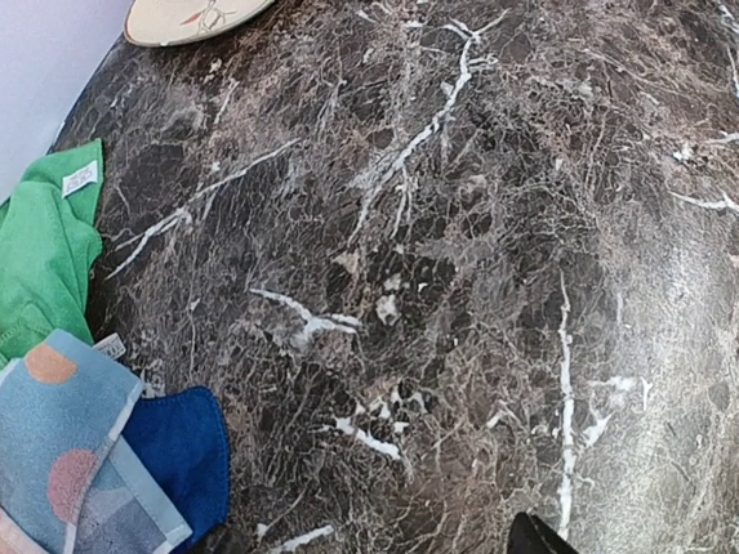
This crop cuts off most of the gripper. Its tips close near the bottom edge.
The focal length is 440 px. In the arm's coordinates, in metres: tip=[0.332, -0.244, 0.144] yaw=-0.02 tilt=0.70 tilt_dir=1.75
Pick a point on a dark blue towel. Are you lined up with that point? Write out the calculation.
Dark blue towel: at (178, 445)
Going straight down, the gripper lands at: (417, 480)
Offset right in the image ≈ -0.136 m
Offset up in the image ≈ 0.015 m
Image right, in the arm's axes = (cos(yaw), sin(yaw)) = (cos(-0.02), sin(-0.02)) = (1.000, -0.020)
Image up, in the arm's axes = (-sin(yaw), cos(yaw)) = (0.020, 1.000)
Move = offset right × image right + offset up × image up = -0.136 × (1.000, -0.020) + 0.015 × (0.020, 1.000) = (-0.136, 0.018) m
New position = tip + move = (0.332, -0.244) + (-0.136, 0.018) = (0.196, -0.226) m
Length of the move = √((-0.136)² + 0.018²) = 0.137 m
Lined up (within 0.02 m)? 0.137 ≥ 0.02, so no
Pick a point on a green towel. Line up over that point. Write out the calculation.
Green towel: at (30, 258)
Going straight down, the gripper lands at: (417, 480)
Offset right in the image ≈ -0.276 m
Offset up in the image ≈ 0.139 m
Image right, in the arm's axes = (cos(yaw), sin(yaw)) = (cos(-0.02), sin(-0.02)) = (1.000, -0.020)
Image up, in the arm's axes = (-sin(yaw), cos(yaw)) = (0.020, 1.000)
Move = offset right × image right + offset up × image up = -0.276 × (1.000, -0.020) + 0.139 × (0.020, 1.000) = (-0.273, 0.145) m
New position = tip + move = (0.332, -0.244) + (-0.273, 0.145) = (0.059, -0.099) m
Length of the move = √((-0.273)² + 0.145²) = 0.309 m
Already lined up (within 0.02 m)? 0.309 ≥ 0.02, so no
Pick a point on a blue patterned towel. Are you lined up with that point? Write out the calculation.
Blue patterned towel: at (56, 465)
Going straight down, the gripper lands at: (417, 480)
Offset right in the image ≈ -0.201 m
Offset up in the image ≈ -0.004 m
Image right, in the arm's axes = (cos(yaw), sin(yaw)) = (cos(-0.02), sin(-0.02)) = (1.000, -0.020)
Image up, in the arm's axes = (-sin(yaw), cos(yaw)) = (0.020, 1.000)
Move = offset right × image right + offset up × image up = -0.201 × (1.000, -0.020) + (-0.004) × (0.020, 1.000) = (-0.201, 0.000) m
New position = tip + move = (0.332, -0.244) + (-0.201, 0.000) = (0.131, -0.244) m
Length of the move = √((-0.201)² + 0.000²) = 0.201 m
Lined up (within 0.02 m)? 0.201 ≥ 0.02, so no
